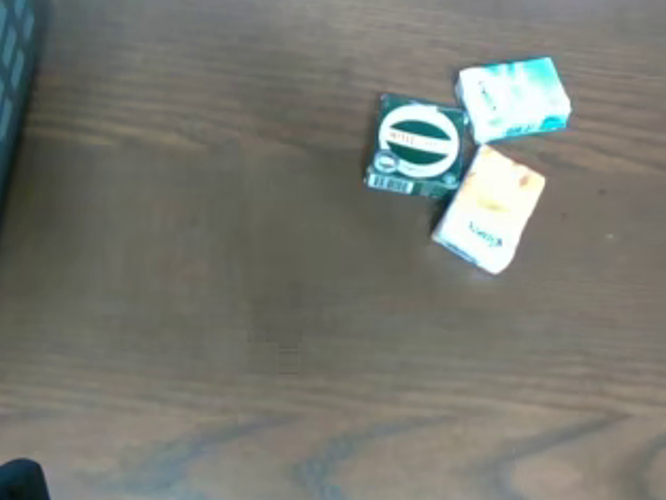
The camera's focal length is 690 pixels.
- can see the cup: no
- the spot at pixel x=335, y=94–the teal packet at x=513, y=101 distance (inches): 5.1
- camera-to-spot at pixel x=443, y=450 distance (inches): 16.9
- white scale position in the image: no white scale in view
